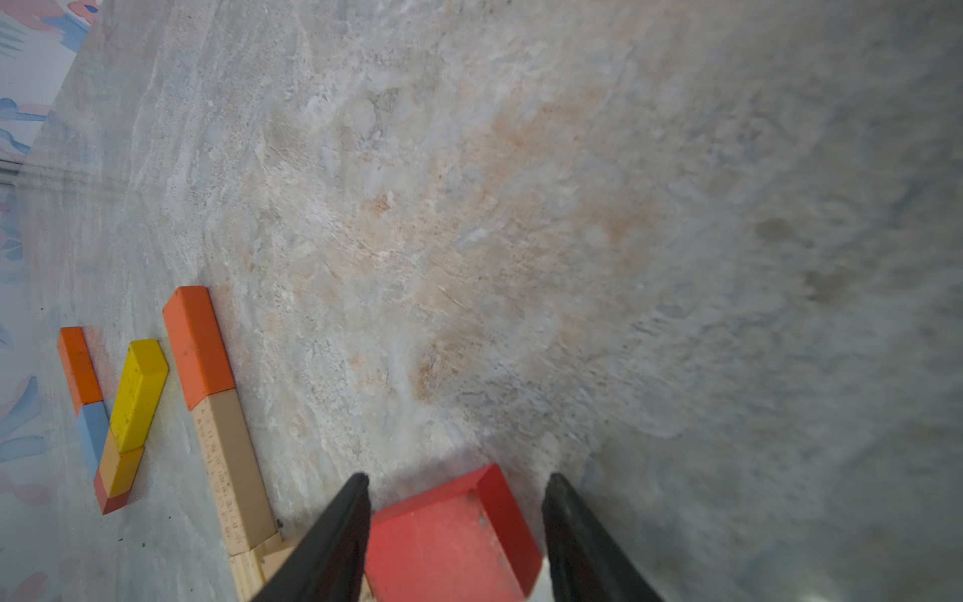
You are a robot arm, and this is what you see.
Of the two, the brown block at (242, 504) and the red block at (453, 546), which one is farther back?
Answer:
The brown block.
Quick check: width of the orange block at (192, 329)?
Answer:
3 cm.
Does the brown block at (242, 504) stretch wider than 4.3 cm? Answer yes or no.
Answer:
No.
